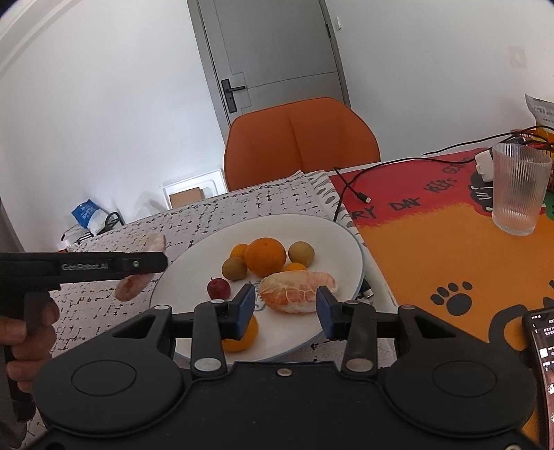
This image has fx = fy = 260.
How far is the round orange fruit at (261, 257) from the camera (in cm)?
27.3
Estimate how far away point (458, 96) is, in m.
0.579
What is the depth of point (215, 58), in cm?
136.0
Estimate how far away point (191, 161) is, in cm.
167.3
